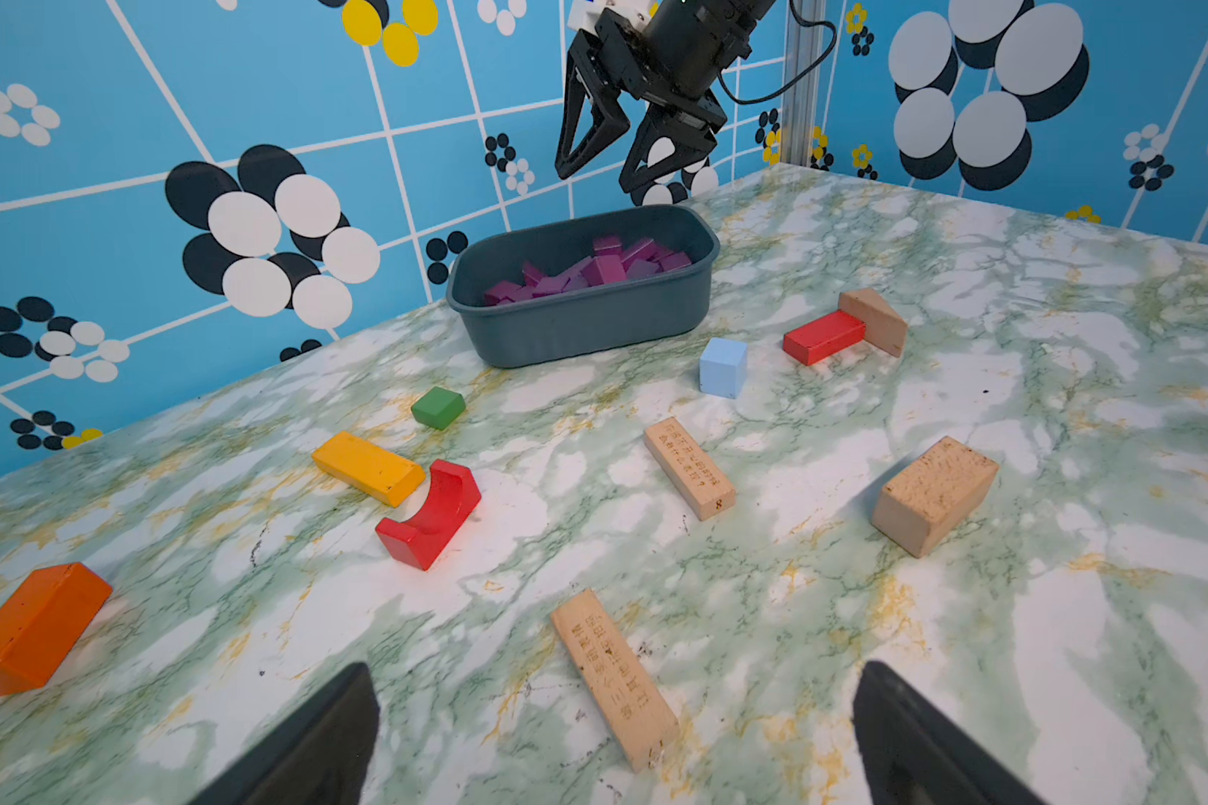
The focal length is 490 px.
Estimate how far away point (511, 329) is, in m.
0.400
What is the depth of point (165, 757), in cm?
23.8
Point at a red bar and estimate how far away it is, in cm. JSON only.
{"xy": [830, 332], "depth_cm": 39.7}
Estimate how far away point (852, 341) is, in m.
0.401
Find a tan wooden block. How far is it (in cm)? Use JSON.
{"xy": [636, 712], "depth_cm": 21.1}
